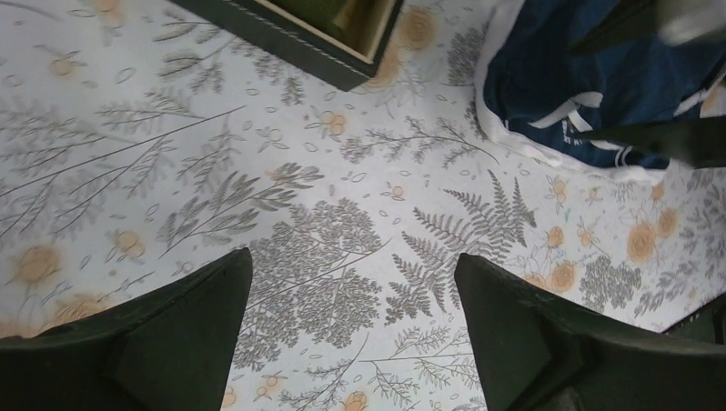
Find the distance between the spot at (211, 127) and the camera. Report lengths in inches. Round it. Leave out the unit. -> 9
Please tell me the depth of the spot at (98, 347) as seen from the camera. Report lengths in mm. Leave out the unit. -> 63
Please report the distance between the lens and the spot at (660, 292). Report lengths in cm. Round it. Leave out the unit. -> 41
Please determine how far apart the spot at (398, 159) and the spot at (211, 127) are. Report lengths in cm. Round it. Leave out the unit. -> 13
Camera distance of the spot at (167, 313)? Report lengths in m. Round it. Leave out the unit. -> 0.09
